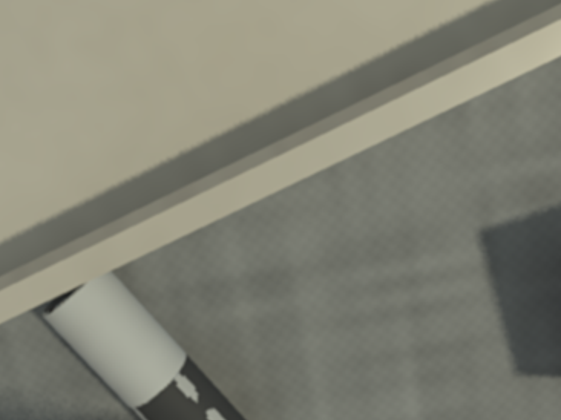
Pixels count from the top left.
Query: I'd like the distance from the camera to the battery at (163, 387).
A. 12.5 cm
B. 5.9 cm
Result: A
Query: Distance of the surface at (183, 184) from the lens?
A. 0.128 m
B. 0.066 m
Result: A
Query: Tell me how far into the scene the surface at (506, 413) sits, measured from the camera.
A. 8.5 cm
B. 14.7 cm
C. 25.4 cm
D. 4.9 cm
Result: B
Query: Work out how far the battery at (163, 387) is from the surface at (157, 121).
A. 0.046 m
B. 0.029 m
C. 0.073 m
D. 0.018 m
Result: A
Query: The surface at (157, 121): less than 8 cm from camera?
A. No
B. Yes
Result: A
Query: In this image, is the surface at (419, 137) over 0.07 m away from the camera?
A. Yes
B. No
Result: A
